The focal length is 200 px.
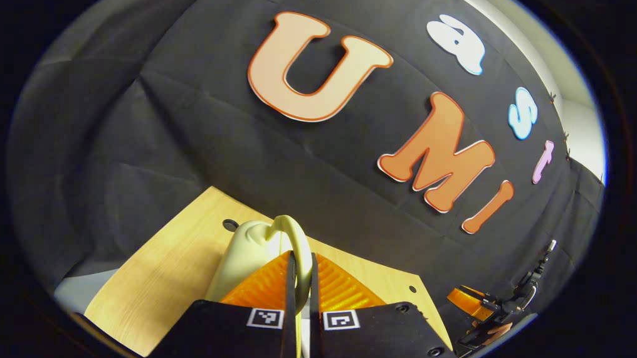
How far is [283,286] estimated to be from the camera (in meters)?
0.095

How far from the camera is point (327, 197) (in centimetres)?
64.0

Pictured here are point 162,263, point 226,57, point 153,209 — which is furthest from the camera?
point 153,209

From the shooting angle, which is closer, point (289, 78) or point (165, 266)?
point (165, 266)

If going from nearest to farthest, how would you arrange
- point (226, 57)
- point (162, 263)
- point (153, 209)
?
point (162, 263) → point (226, 57) → point (153, 209)

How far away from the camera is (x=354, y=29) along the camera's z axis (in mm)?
387

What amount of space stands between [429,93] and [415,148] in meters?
0.191

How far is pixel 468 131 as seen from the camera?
466 mm

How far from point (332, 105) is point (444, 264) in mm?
867

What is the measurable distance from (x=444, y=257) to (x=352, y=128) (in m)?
0.741

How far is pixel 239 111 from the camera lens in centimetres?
49.8

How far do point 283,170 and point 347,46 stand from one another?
44.3 cm

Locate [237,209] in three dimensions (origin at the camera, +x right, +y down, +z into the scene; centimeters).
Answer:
(-29.6, 13.0, 68.4)

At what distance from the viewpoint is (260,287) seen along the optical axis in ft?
0.306

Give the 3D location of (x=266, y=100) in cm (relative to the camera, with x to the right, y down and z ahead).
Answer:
(-13.5, -23.8, 48.1)

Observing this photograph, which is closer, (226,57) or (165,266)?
(165,266)

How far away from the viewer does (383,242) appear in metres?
0.738

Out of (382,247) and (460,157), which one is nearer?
(460,157)

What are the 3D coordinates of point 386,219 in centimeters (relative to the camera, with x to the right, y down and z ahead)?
(24.3, 16.5, 67.3)

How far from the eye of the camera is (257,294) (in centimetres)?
8.5

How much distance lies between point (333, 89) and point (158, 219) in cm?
86.9

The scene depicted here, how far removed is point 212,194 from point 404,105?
72.4cm

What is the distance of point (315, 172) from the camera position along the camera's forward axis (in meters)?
0.595
